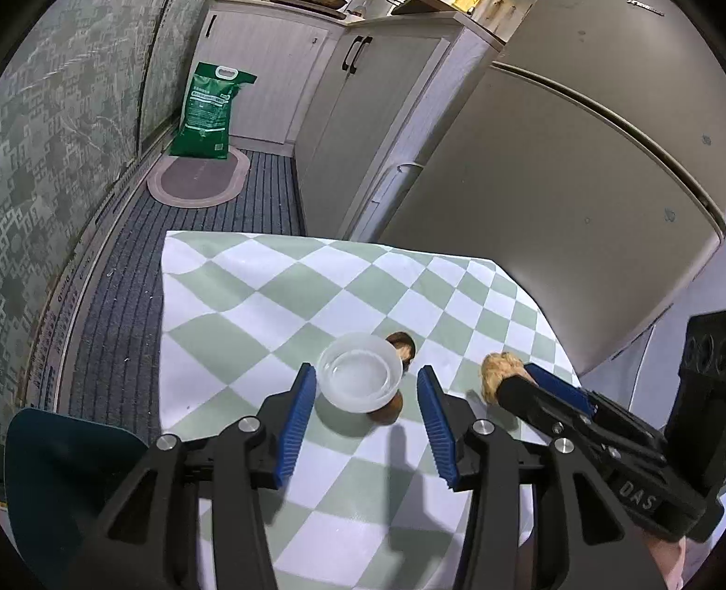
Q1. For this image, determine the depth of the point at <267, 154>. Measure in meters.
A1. About 1.206 meters.

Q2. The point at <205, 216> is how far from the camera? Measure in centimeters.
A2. Approximately 78.2 centimeters.

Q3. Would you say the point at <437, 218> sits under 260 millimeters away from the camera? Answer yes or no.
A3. No.

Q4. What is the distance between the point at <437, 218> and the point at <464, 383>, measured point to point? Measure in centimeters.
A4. That's roughly 32.3 centimeters.

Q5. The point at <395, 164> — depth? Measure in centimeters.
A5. Somewhere near 49.1 centimeters.

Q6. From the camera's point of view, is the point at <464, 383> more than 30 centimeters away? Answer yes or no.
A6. No.

